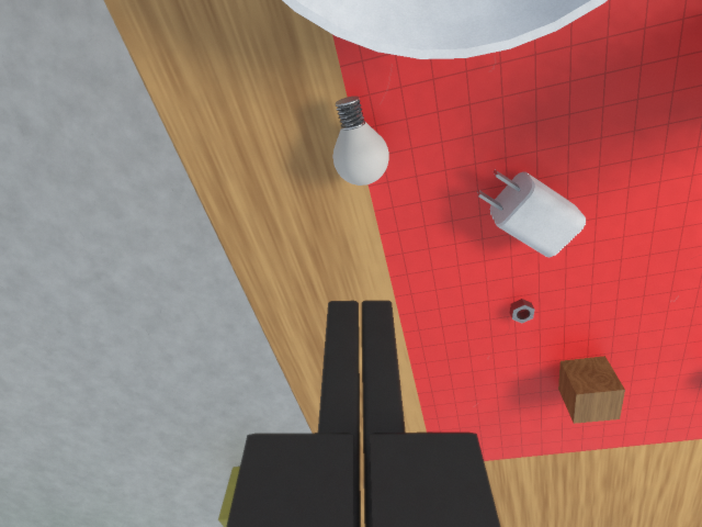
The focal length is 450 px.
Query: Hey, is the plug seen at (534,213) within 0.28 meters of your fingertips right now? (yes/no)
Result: yes
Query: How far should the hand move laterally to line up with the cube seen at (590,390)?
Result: 14.9 centimeters right
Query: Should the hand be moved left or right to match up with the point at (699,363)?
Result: right
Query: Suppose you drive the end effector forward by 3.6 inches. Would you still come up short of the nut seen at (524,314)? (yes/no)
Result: yes
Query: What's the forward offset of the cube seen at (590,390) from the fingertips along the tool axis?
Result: 10.9 centimeters
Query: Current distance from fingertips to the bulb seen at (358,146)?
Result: 11.8 centimeters
